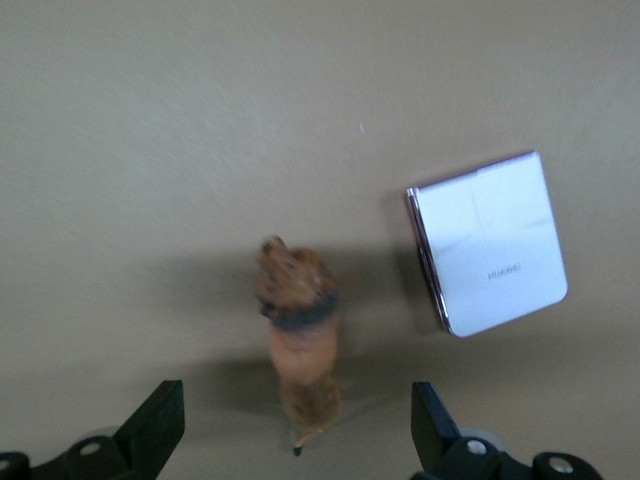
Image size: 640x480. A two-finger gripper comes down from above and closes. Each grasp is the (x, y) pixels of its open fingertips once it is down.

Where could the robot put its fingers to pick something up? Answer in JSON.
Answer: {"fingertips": [[248, 341], [354, 327]]}

